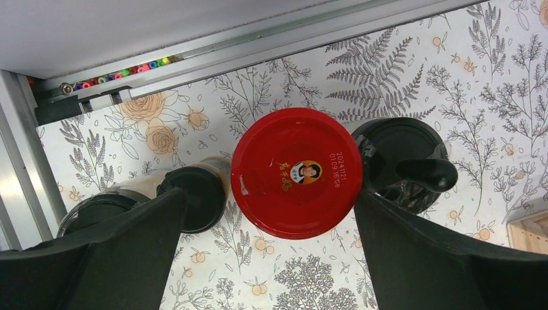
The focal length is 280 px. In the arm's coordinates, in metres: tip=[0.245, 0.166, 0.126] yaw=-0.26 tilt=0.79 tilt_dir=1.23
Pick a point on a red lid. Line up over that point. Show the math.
Red lid: pixel (295, 177)
Where the gripper would land: (270, 194)
Offset right in the image ~ 0.012 m
Offset up in the image ~ 0.010 m
Image right, in the arm's axes = (cos(yaw), sin(yaw)) = (cos(-0.26), sin(-0.26)) = (0.966, -0.257)
Image up, in the arm's axes = (-sin(yaw), cos(yaw)) = (0.257, 0.966)
Move = offset right * image right + offset up * image up = 0.012 * (0.966, -0.257) + 0.010 * (0.257, 0.966) = (0.014, 0.007) m
Target = tip + move = (0.245, 0.166) + (0.014, 0.007) = (0.259, 0.173) m
Distance to move = sqrt(0.014**2 + 0.007**2) = 0.016 m
Lined up before the move (within 0.02 m)? 0.016 < 0.02, so yes
